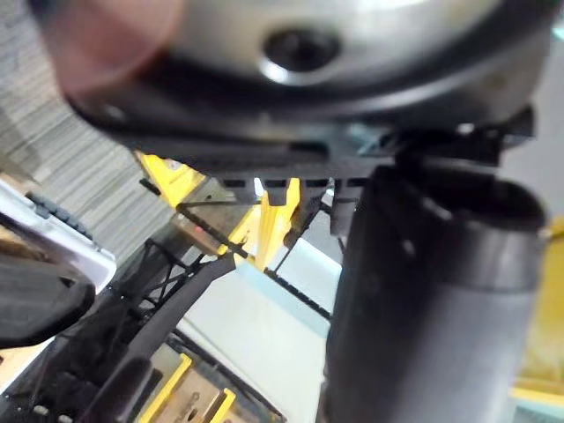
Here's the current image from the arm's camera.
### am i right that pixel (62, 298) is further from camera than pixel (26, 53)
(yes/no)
No.

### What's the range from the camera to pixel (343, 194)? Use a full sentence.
The estimated depth of pixel (343, 194) from the camera is 0.106 m.

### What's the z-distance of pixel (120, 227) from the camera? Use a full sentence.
Measured from the camera, pixel (120, 227) is 1.431 m away.

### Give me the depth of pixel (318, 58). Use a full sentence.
The distance from the camera to pixel (318, 58) is 0.040 m.

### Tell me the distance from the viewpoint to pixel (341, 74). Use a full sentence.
Looking through the camera, pixel (341, 74) is about 0.040 m away.

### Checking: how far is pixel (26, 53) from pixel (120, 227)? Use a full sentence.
The 3D distance between pixel (26, 53) and pixel (120, 227) comes to 0.947 m.

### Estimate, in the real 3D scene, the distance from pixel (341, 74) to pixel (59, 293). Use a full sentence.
Pixel (341, 74) and pixel (59, 293) are 0.574 m apart.

